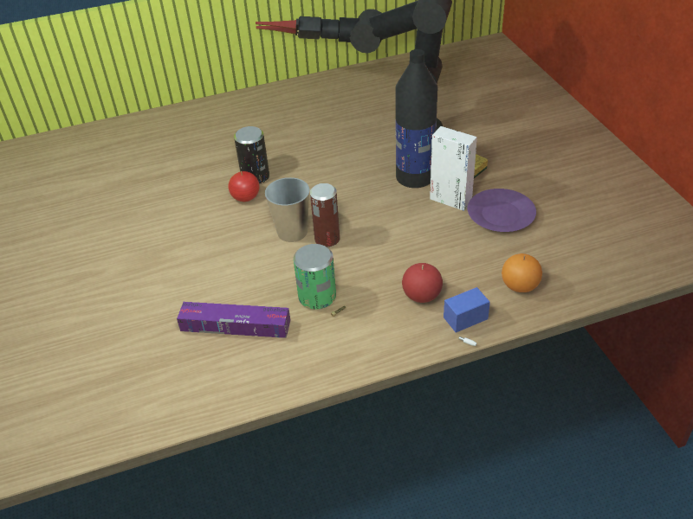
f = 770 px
Find the depth of the plate at (x=501, y=209). A rough figure will do. Reply in plain English.
=> The scene depth at the plate at (x=501, y=209) is 5 feet.
What depth does the camera see the cup at (x=288, y=214) at? A rough figure will do. Reply in plain English.
=> Seen from the camera, the cup at (x=288, y=214) lies at a depth of 5 feet.
Tell me how far into the scene the can at (x=252, y=152) sits, measured from the camera. A rough figure will do. Reply in plain English.
=> From where the picture was taken, the can at (x=252, y=152) is about 6 feet away.
Pixel (x=289, y=230) is how far from the camera? A rough figure will do. Reply in plain English.
=> Along the camera's viewing axis, pixel (x=289, y=230) is 5 feet out.
